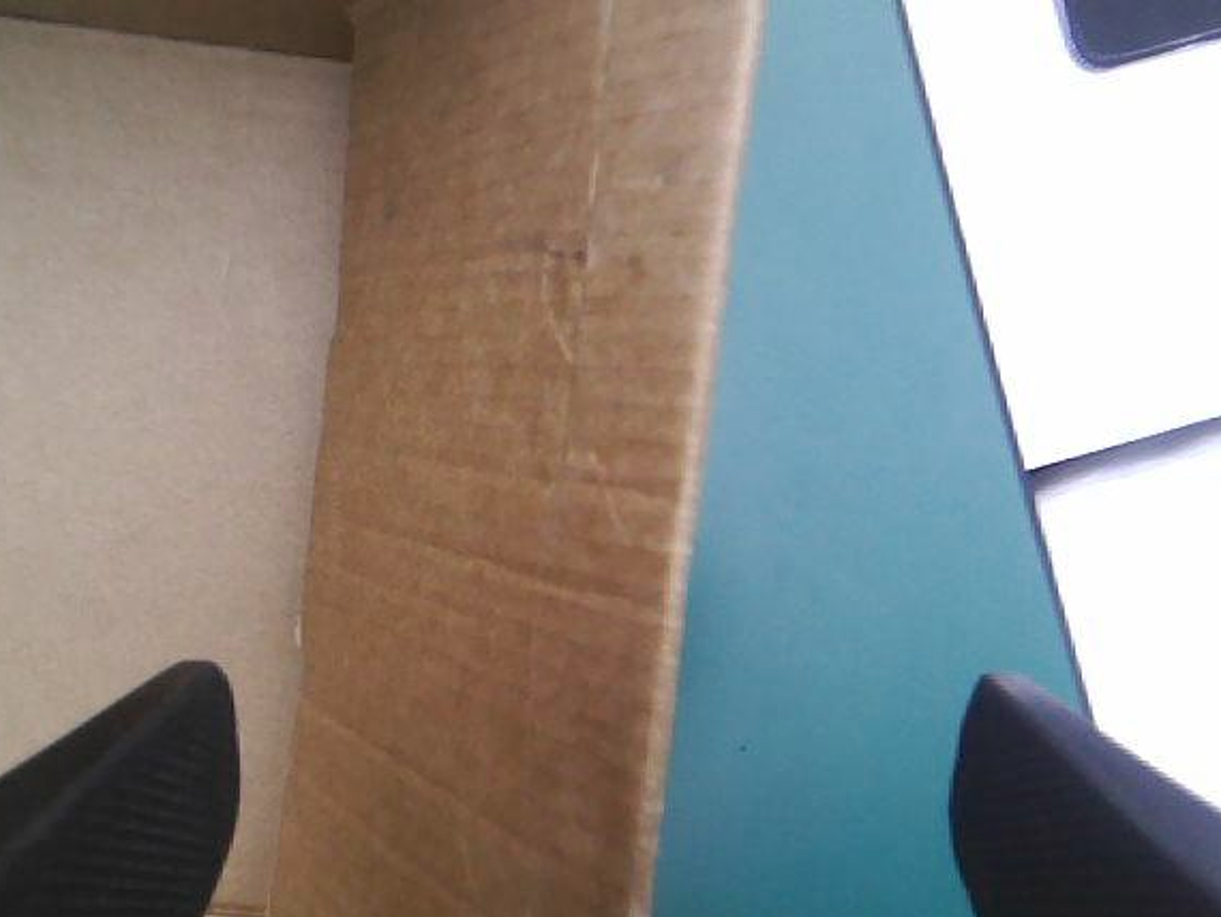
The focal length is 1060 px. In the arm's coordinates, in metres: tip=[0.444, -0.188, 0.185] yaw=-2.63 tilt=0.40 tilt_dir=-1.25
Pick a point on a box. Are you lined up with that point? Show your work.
Box: pixel (129, 213)
Going straight down, the gripper lands at: (550, 624)
Error right in the image: about -0.090 m
Error up in the image: about 0.084 m
Image right, in the arm's axes = (cos(yaw), sin(yaw)) = (cos(-2.63), sin(-2.63)) = (-0.872, -0.490)
Image up, in the arm's axes = (-sin(yaw), cos(yaw)) = (0.490, -0.872)
Move = error right * image right + error up * image up = -0.090 * (-0.872, -0.490) + 0.084 * (0.490, -0.872) = (0.120, -0.029) m
New position = tip + move = (0.444, -0.188) + (0.120, -0.029) = (0.564, -0.217) m
Length of the move = sqrt(0.120^2 + (-0.029)^2) = 0.123 m
Lined up (within 0.02 m)? 0.123 >= 0.02, so no
